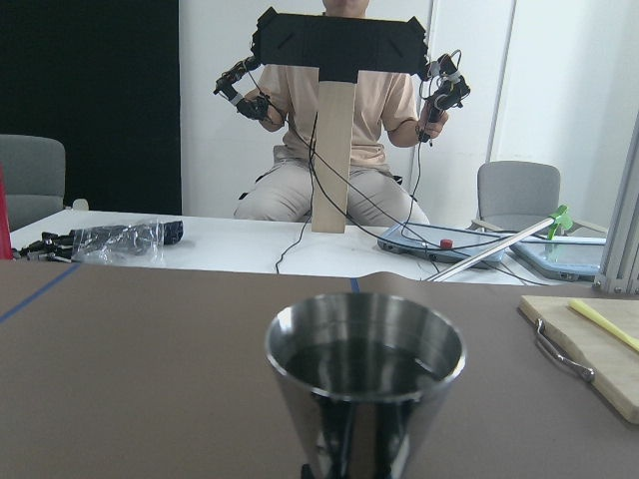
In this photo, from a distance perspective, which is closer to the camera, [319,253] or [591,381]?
[591,381]

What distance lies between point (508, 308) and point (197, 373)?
40.3 centimetres

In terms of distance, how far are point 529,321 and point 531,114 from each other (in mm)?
2283

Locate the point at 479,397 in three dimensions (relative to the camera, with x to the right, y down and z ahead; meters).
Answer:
(0.145, 0.141, 0.421)

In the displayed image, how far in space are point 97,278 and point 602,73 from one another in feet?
9.05

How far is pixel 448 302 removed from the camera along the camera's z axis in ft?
2.02

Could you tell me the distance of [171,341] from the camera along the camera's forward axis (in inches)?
18.97

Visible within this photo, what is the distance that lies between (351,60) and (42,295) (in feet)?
2.92

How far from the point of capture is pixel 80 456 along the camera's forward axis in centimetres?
32.7

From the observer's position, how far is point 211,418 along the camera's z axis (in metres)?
0.37

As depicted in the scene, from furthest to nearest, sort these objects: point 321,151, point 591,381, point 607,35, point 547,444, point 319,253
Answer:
point 607,35 → point 321,151 → point 319,253 → point 591,381 → point 547,444

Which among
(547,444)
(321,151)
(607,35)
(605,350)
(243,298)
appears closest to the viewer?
(547,444)

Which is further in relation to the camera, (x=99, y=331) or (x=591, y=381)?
(x=99, y=331)

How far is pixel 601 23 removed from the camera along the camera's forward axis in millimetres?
2397

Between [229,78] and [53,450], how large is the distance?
1.21 m

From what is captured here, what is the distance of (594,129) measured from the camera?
100.96 inches

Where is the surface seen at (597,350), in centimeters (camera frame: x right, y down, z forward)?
(28.8, 11.3, 48.0)

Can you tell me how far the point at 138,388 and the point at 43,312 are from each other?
0.20m

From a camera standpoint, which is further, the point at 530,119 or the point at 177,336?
the point at 530,119

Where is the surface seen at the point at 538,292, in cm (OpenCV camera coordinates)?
(31.0, 7.2, 65.8)

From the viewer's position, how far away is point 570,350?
49.3 cm

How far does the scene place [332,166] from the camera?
1.24 metres

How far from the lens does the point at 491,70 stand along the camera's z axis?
8.008 feet
